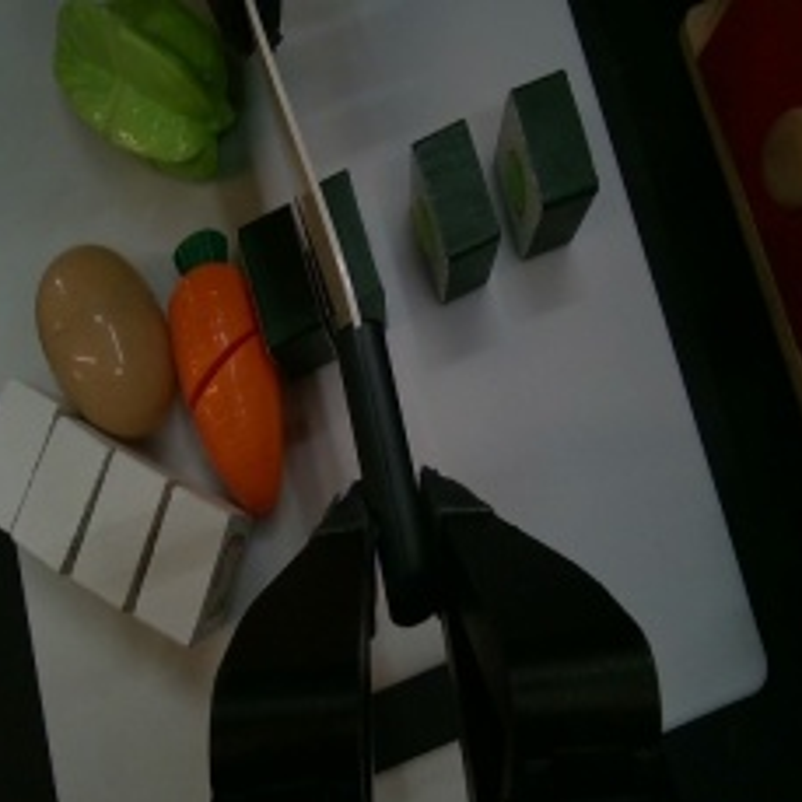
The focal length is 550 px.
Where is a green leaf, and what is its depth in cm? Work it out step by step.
Location: (148, 71)
Edges: (61, 89), (229, 89)
Size in pixels = 229 - 61 = 168 px
Real size ≈ 7.0 cm
Distance = focal length · real size / size in pixels = 550 · 7.0 / 168 = 22.9 cm
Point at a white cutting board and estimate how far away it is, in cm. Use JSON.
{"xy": [604, 492], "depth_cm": 23.3}
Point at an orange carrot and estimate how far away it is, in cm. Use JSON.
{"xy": [225, 379], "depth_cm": 21.4}
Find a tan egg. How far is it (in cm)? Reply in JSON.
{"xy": [99, 316], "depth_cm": 21.1}
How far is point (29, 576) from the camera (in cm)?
24.1
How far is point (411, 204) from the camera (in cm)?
24.2
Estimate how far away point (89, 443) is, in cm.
20.3
